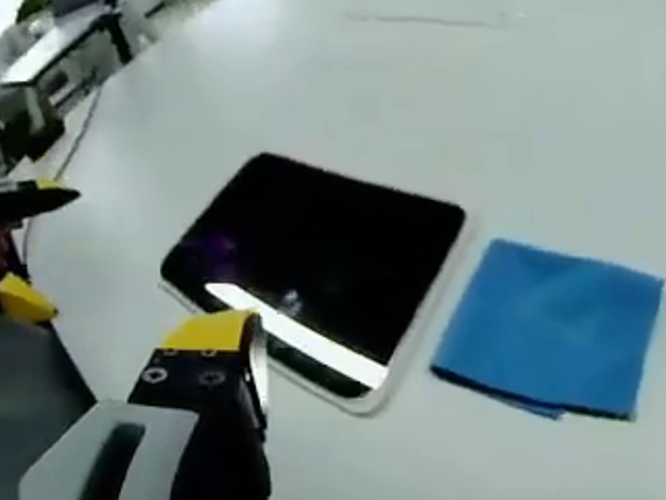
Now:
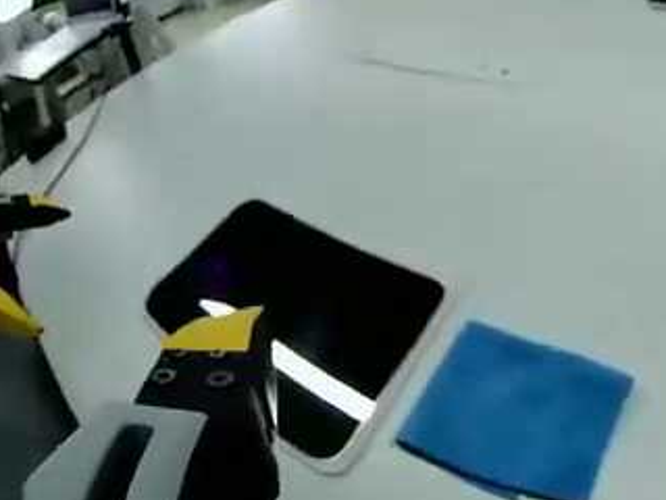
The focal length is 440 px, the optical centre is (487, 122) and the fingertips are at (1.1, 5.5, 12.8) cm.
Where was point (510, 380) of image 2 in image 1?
[541, 296]
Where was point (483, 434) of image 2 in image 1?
[518, 352]
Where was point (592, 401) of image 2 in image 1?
[625, 307]
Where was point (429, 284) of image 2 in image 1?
[450, 209]
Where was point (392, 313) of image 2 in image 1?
[414, 242]
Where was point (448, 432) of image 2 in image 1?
[482, 353]
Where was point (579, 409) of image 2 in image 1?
[613, 317]
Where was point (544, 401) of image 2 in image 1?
[577, 312]
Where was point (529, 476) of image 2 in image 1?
[569, 390]
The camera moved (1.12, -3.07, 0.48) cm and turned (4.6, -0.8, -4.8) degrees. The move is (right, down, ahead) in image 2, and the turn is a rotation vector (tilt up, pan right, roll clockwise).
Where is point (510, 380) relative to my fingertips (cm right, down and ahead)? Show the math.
In image 1: (541, 296)
Lens distortion: too large to triangulate
Depth ≈ 22.8 cm
Right of the camera ≈ 1.3 cm
Down from the camera ≈ 15.3 cm
Offset = (right, down, depth) - fingertips = (1.3, 15.3, 22.8) - (1.1, 5.5, 12.8) = (0.2, 9.8, 10.0) cm
Between the fingers? no
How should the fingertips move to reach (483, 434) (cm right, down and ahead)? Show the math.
In image 1: (518, 352)
Lens distortion: too large to triangulate
Depth ≈ 20.0 cm
Right of the camera ≈ -0.2 cm
Down from the camera ≈ 17.3 cm
Offset = (right, down, depth) - fingertips = (-0.2, 17.3, 20.0) - (1.1, 5.5, 12.8) = (-1.3, 11.8, 7.2) cm
Between the fingers? no
